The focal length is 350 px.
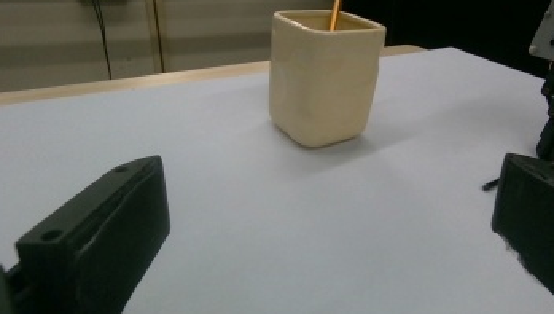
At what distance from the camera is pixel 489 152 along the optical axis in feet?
1.105

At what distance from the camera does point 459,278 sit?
0.686ft

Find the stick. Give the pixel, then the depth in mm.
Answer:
[336,7], 328 mm

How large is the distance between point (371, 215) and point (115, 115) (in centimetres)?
27.3

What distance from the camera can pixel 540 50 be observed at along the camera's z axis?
0.271 m

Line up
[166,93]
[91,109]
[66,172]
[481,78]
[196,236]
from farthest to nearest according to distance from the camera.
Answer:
[481,78]
[166,93]
[91,109]
[66,172]
[196,236]

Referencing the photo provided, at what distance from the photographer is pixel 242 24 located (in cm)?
156.1

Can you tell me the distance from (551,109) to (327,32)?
24.7 centimetres

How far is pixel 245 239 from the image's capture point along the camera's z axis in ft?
0.751

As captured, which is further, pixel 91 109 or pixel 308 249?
pixel 91 109

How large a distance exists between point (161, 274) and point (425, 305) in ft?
0.499

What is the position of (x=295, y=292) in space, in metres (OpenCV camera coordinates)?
(0.011, 0.077, 0.198)

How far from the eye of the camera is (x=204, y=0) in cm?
142.2

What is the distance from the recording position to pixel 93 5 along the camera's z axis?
3.980ft

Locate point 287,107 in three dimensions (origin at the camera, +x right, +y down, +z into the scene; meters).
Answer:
(0.010, -0.046, 0.316)

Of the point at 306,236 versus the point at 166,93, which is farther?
the point at 166,93

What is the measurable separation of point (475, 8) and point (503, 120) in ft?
2.973

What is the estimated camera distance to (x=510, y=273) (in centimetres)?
21.3
